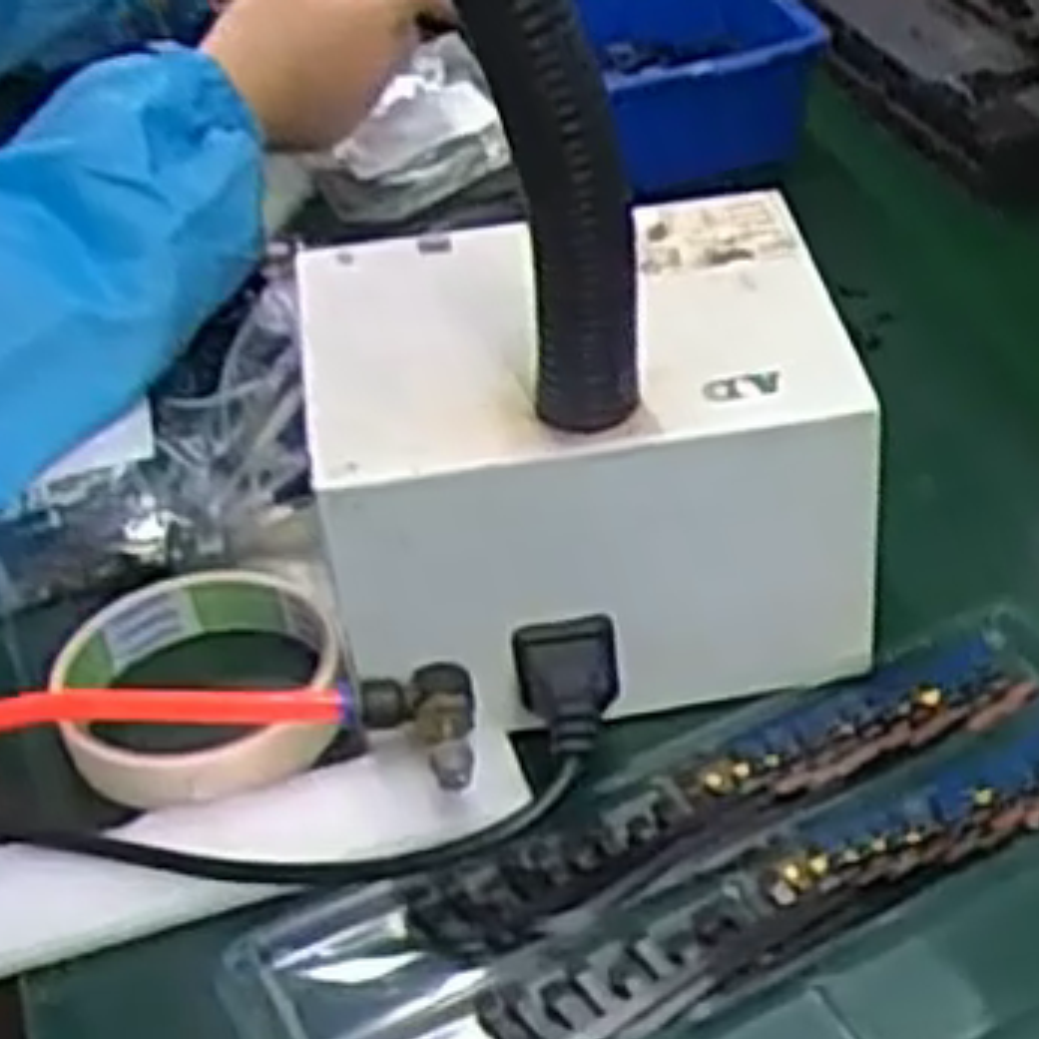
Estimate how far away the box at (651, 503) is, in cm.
55.2
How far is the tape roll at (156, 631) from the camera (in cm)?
54.5
